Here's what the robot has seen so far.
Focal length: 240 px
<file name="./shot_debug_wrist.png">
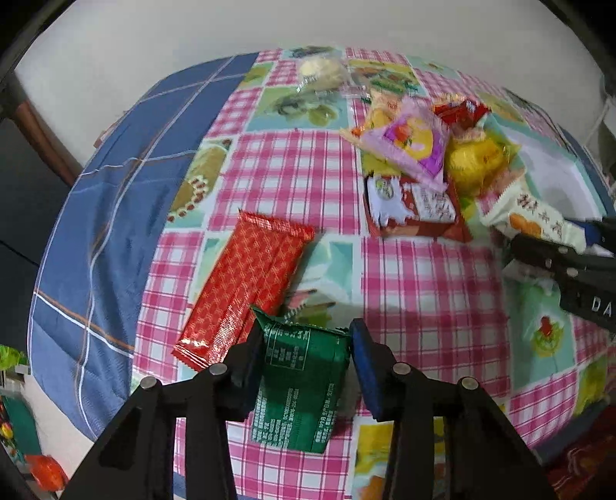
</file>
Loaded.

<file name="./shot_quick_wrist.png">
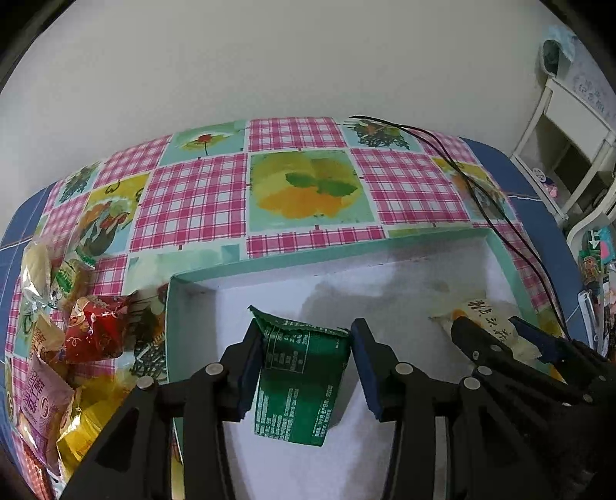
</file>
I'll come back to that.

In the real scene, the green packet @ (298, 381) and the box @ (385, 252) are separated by 12.0 centimeters, point to point.
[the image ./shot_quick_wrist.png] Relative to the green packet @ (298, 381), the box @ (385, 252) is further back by 8.0 centimeters.
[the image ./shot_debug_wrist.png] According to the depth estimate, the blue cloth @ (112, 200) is 20.5 centimeters from the camera.
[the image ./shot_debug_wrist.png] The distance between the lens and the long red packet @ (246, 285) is 14.7 centimeters.
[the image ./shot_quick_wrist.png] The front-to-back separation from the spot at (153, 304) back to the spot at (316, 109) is 14.3 centimeters.
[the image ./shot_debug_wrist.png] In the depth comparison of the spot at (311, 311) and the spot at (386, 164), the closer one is the spot at (311, 311).
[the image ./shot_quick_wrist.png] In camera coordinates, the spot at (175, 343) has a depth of 12.7 centimeters.
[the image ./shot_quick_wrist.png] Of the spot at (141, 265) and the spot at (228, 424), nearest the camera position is the spot at (228, 424).
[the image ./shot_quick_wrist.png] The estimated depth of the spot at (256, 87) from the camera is 26.1 centimeters.
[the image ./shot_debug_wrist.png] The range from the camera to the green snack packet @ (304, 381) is 9.5 centimeters.
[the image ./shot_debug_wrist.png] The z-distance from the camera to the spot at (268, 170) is 19.8 centimeters.
